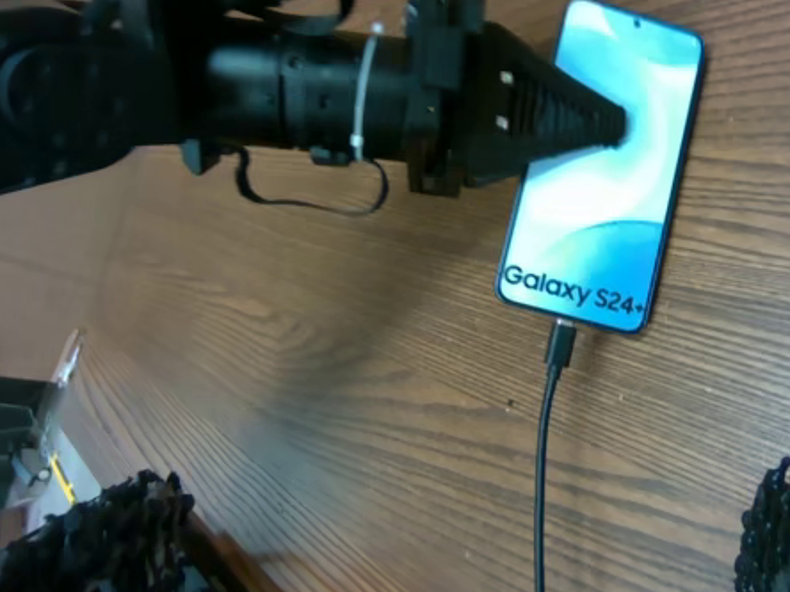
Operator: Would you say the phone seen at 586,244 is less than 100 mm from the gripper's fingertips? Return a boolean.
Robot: false
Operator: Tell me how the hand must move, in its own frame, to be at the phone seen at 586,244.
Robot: right by 55 mm, then down by 24 mm, then forward by 198 mm
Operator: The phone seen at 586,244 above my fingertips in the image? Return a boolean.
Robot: true
